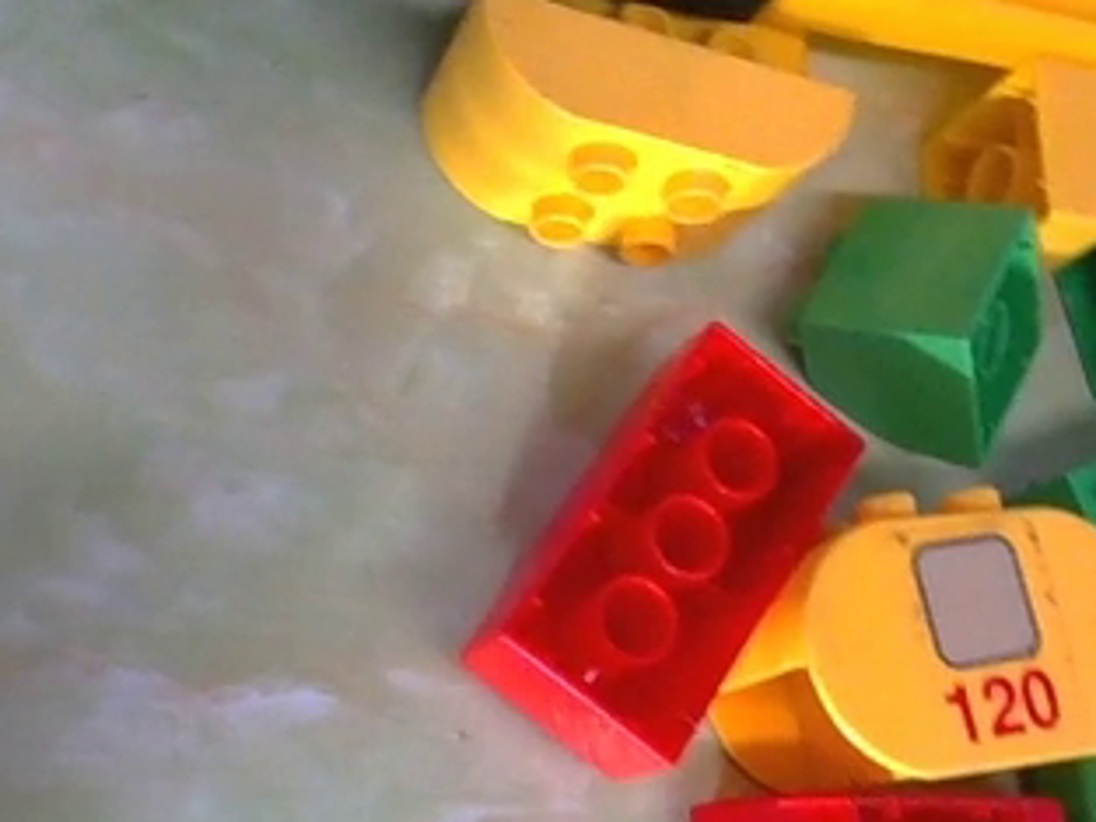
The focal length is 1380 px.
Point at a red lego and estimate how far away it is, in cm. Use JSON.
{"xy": [614, 634], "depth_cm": 19.8}
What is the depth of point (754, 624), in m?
0.201
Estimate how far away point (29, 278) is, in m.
0.208
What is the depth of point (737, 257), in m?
0.245
